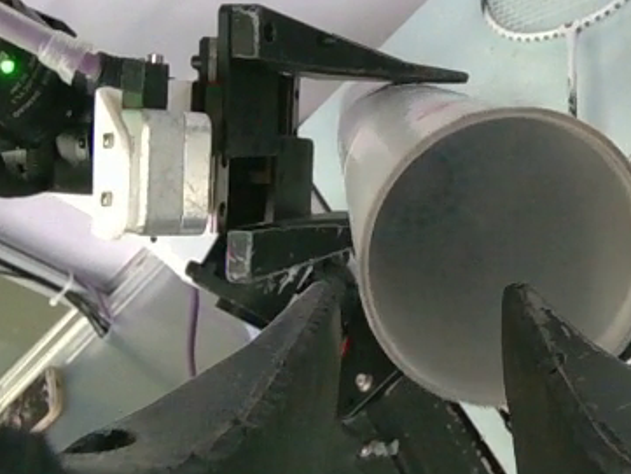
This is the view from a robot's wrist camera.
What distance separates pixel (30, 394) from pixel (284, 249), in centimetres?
~71.6 cm

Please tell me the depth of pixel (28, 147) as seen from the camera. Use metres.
Roughly 0.334 m from the viewpoint.

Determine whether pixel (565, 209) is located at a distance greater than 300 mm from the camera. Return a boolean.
False

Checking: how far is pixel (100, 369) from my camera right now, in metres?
Approximately 0.897 m.

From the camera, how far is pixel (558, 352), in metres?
The camera is 0.099 m from pixel (558, 352).

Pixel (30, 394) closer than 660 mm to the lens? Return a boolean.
False

